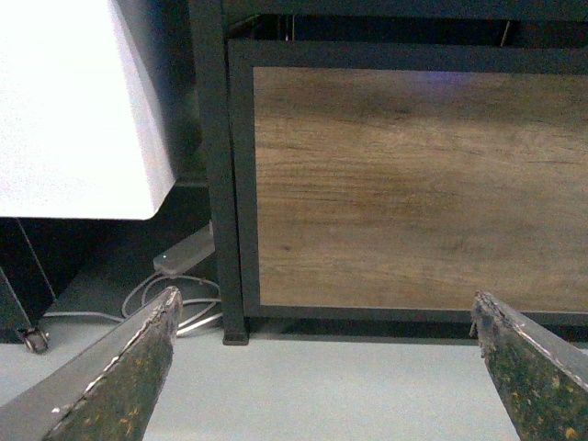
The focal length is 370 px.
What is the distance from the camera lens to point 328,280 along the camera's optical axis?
60.1 cm

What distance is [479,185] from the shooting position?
494mm

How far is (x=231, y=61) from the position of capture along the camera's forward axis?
16.63 inches

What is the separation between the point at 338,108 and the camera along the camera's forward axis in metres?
0.44

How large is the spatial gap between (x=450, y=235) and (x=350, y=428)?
35.5 cm

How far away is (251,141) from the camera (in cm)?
47.0

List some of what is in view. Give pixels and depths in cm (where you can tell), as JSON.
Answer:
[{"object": "white cabinet", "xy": [74, 110]}, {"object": "panel", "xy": [404, 184], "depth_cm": 49.6}]

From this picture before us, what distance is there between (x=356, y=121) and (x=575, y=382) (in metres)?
0.41

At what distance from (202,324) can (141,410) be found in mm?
718

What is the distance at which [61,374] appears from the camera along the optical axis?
0.07m

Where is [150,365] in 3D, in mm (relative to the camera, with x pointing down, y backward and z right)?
(32, -83, -33)

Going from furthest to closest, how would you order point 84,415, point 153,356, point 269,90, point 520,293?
1. point 520,293
2. point 269,90
3. point 153,356
4. point 84,415

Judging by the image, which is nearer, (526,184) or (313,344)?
(526,184)

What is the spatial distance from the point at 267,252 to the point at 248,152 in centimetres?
16.7

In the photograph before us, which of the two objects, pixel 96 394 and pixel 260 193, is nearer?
pixel 96 394

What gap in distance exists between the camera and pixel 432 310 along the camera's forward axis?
62.9 centimetres

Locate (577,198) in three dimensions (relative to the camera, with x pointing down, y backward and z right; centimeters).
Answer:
(-3.5, -50.4, 39.5)

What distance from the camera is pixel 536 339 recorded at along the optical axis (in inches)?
3.05
